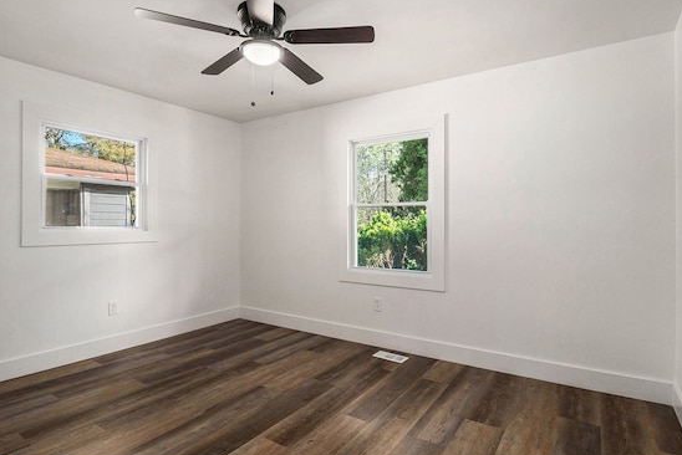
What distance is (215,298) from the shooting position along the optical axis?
4.73m

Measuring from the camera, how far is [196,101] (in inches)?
161

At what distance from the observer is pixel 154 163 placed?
405 cm

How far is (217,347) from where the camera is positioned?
152 inches

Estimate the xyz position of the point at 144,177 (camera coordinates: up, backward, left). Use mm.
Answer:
(531, -4001, 2058)

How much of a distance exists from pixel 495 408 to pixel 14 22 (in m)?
4.09

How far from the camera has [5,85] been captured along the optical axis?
3.00 meters

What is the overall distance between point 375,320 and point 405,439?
5.53 feet

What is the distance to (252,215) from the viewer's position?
4.91m

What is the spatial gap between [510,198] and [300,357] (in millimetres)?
2323

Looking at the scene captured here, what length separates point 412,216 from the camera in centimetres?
376

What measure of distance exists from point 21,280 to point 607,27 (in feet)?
15.6

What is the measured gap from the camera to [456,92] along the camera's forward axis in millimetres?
3412

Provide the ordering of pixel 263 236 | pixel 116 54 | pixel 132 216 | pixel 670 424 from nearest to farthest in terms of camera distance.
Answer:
pixel 670 424 → pixel 116 54 → pixel 132 216 → pixel 263 236

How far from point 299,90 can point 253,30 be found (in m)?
1.59

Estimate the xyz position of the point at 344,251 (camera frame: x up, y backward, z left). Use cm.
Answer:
(-26, -411, -3)

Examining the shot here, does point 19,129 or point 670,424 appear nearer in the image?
point 670,424

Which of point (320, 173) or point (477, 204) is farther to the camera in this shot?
point (320, 173)

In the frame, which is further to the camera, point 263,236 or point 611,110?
point 263,236

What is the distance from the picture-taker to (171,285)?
167 inches

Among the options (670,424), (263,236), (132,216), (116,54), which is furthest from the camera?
(263,236)

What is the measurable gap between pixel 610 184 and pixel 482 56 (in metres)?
1.34

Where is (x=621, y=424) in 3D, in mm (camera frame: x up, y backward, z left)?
(-1207, -2412, -1720)
